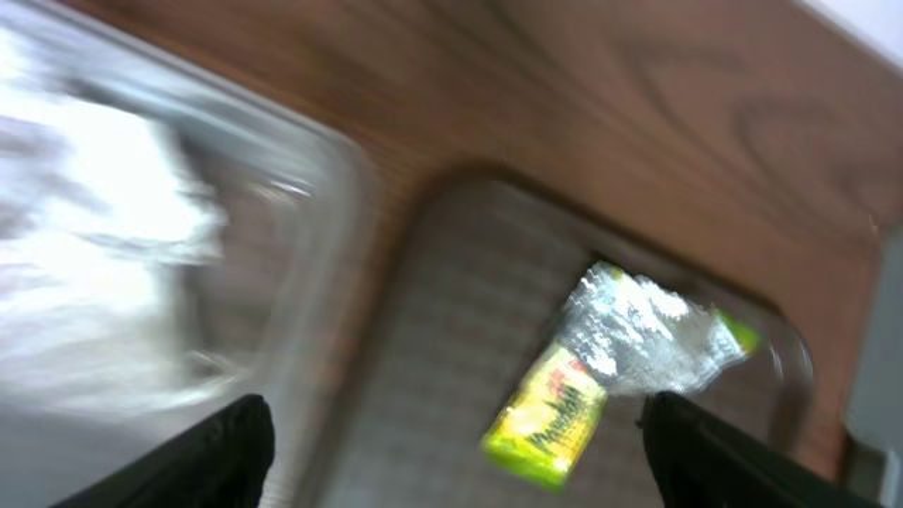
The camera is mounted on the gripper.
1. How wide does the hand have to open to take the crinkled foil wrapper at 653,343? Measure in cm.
The real width of the crinkled foil wrapper at 653,343 is roughly 7.0cm.
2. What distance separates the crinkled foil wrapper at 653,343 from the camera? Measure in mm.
The estimated depth of the crinkled foil wrapper at 653,343 from the camera is 288mm.
